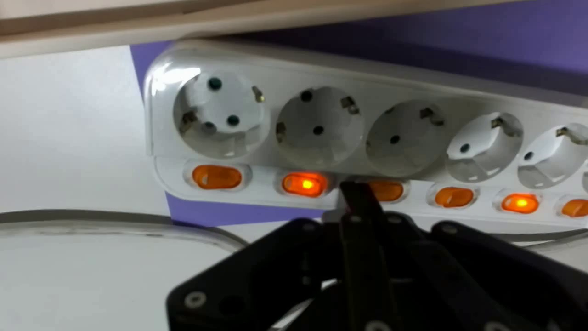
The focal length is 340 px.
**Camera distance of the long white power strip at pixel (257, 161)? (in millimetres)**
152 millimetres

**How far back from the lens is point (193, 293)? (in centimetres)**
8.7 centimetres

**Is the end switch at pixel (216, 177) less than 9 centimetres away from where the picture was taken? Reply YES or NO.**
NO

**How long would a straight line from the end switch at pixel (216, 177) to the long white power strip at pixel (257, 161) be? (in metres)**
0.020 metres

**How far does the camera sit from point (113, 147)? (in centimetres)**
18.3 centimetres

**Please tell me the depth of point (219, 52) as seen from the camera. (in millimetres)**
125 millimetres

